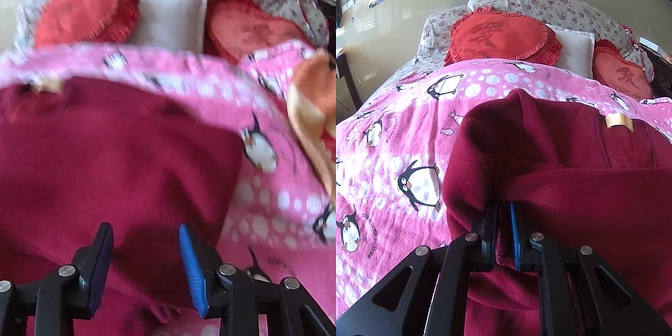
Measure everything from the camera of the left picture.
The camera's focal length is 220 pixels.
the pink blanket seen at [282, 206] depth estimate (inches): 7
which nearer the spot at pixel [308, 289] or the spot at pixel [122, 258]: spot at pixel [122, 258]
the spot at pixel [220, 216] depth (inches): 5
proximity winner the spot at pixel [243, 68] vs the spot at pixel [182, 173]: spot at pixel [182, 173]
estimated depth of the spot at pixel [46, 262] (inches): 5
